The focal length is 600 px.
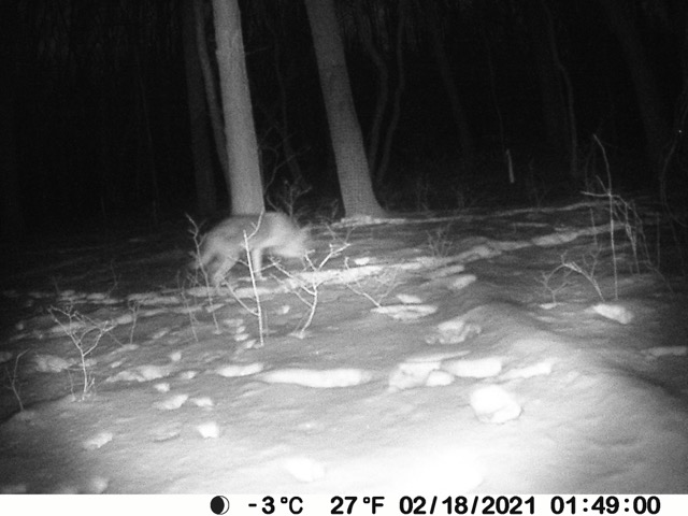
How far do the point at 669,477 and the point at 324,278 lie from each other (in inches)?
155

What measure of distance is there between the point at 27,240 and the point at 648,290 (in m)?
16.3

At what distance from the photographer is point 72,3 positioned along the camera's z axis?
919 inches

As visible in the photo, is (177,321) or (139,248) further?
(139,248)

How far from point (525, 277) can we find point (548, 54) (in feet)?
48.2

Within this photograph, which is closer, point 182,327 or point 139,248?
point 182,327

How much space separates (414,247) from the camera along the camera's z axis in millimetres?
6781

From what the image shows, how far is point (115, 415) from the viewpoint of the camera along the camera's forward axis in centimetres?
345

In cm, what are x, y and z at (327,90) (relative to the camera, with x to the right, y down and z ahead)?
(-26, -261, 929)

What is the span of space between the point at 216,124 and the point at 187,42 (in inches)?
111

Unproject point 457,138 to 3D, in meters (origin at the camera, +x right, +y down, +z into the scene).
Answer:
(5.41, -5.72, 28.38)

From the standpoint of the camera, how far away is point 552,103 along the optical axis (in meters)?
17.3

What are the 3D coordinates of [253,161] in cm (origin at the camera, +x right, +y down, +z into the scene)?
(-121, -129, 795)

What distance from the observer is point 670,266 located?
497 cm

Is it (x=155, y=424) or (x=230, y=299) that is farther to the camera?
(x=230, y=299)

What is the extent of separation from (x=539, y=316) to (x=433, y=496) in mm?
2018

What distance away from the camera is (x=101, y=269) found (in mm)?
8766

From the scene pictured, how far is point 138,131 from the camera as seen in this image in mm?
24078

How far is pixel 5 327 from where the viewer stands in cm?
600

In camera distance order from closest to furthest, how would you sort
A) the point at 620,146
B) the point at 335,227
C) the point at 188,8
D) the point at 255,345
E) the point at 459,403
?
the point at 459,403 → the point at 255,345 → the point at 335,227 → the point at 188,8 → the point at 620,146

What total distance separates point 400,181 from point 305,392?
14054 mm

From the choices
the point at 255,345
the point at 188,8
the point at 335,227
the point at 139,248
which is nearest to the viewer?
the point at 255,345

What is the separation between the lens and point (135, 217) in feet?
65.0
